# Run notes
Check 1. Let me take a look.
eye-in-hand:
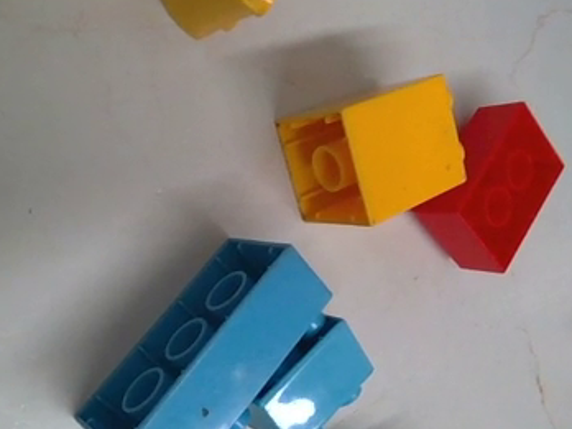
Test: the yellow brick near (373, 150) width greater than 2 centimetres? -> Yep
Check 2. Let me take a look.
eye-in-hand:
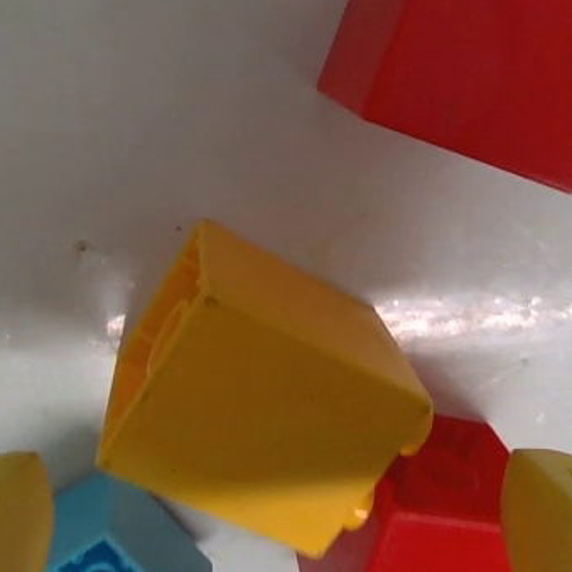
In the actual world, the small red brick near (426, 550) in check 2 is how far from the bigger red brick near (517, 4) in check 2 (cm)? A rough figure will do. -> 8 centimetres
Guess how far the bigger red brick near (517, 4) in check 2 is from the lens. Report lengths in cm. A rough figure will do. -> 8 centimetres
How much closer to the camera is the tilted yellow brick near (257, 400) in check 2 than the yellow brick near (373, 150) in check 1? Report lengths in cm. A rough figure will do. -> 8 centimetres
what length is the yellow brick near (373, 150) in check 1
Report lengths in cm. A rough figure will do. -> 5 centimetres
